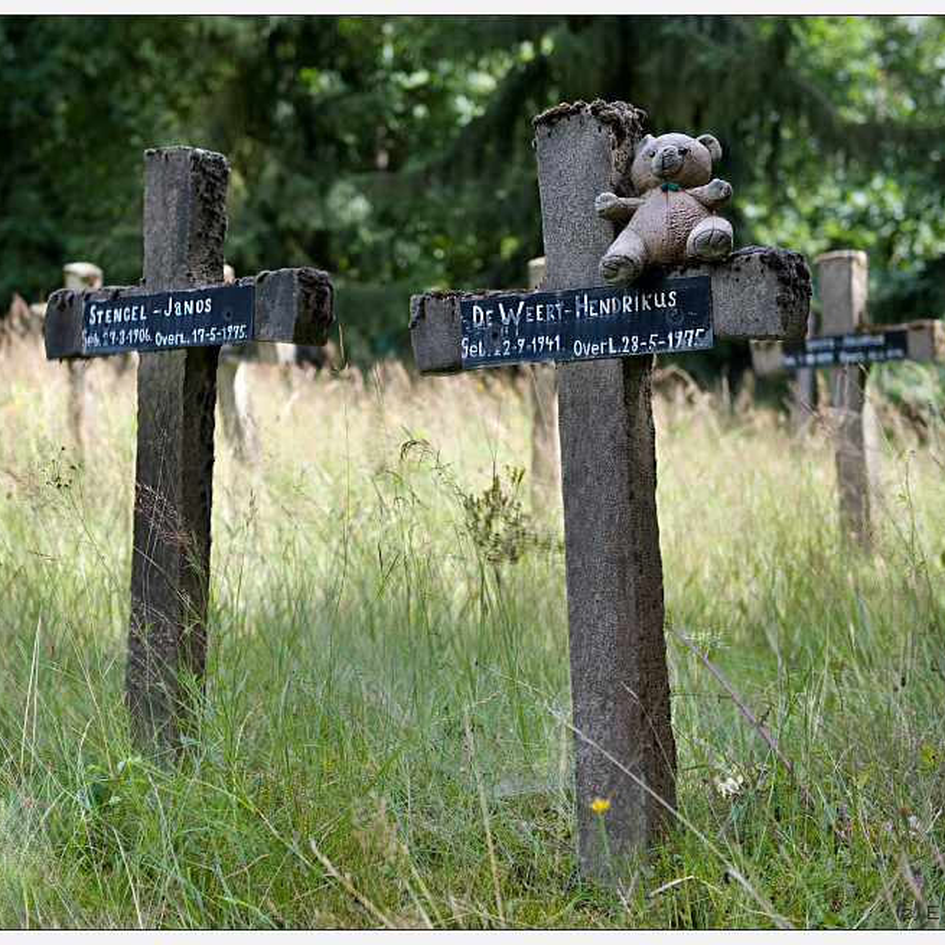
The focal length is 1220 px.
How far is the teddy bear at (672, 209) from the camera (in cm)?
262.9
